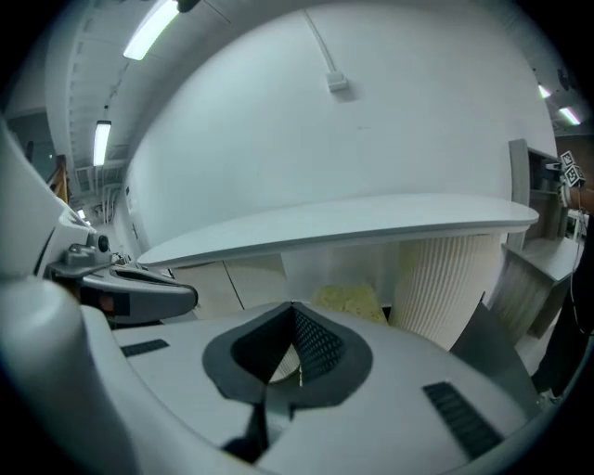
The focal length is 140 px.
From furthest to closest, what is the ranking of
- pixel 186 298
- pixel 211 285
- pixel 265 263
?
pixel 265 263 > pixel 211 285 > pixel 186 298

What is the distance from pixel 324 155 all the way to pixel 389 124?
14.44 inches

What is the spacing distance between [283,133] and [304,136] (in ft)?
0.411

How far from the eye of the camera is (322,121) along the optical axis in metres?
0.592

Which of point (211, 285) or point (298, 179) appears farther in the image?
point (298, 179)

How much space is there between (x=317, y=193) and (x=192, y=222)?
1.104m

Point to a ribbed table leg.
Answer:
[440, 288]

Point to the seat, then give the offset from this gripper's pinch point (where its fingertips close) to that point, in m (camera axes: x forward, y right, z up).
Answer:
(349,300), offset (0.400, 0.216, -0.200)

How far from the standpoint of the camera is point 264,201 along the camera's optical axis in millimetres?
812

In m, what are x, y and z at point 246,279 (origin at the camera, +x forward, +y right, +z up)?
(0.367, -0.138, -0.121)

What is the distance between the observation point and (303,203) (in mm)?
743

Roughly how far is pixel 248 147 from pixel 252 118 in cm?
19.1

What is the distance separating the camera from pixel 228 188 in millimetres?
867

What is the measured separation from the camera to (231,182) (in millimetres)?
846

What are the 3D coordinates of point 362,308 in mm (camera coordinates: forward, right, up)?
(450, 239, -264)

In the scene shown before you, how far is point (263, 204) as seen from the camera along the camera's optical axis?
2.689 ft

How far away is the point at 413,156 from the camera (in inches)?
20.10

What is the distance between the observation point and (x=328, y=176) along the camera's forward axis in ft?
2.190

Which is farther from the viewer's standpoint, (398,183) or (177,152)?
(177,152)
